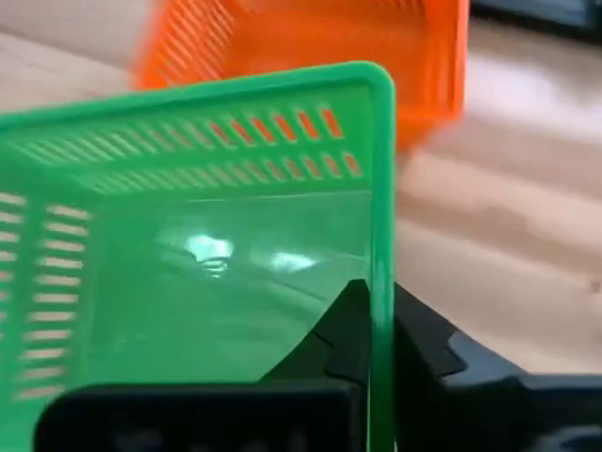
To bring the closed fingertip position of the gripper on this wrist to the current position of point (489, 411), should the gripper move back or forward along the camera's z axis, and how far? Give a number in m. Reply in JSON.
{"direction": "back", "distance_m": 0.067}

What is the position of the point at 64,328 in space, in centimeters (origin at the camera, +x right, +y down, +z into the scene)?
(-10.4, 4.5, 18.7)

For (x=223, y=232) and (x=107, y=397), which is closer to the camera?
(x=107, y=397)

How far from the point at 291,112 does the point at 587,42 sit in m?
0.237

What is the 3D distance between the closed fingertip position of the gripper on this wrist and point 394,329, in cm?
2.9

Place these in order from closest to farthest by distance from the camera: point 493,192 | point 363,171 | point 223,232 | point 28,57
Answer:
1. point 363,171
2. point 223,232
3. point 493,192
4. point 28,57

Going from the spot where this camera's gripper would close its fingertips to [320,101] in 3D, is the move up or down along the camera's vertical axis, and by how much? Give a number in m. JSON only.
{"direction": "up", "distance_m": 0.054}

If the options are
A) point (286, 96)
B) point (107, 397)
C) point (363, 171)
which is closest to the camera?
point (107, 397)

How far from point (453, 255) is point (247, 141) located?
0.134m

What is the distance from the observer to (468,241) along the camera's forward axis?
0.216m

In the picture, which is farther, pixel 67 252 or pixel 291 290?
pixel 67 252

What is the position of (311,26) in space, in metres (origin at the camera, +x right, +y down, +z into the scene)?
(0.008, -0.133, 0.271)

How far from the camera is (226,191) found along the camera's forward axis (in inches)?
6.91

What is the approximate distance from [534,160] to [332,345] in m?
0.213

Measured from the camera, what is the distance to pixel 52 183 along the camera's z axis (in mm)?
183

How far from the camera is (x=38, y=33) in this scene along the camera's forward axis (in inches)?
11.70

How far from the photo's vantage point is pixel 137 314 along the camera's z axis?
0.182 m

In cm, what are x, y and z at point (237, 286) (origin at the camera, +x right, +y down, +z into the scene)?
(-2.6, 2.5, 17.1)

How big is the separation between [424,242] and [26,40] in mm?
302

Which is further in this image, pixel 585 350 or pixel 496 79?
pixel 496 79

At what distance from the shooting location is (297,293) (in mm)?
162

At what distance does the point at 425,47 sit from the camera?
10.10 inches

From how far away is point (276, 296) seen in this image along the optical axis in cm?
16.5

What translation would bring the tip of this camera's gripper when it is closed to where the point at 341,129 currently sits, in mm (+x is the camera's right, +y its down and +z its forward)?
(-7, -49, 20)

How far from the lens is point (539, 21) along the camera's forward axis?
0.249 m

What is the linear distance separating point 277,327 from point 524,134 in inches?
7.22

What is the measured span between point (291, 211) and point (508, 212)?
5.07 inches
